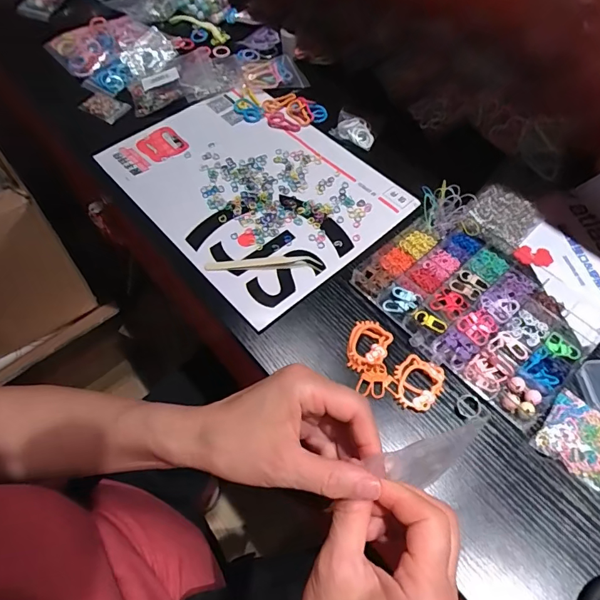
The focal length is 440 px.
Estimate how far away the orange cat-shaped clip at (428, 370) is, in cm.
39.8
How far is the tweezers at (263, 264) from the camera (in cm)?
46.4
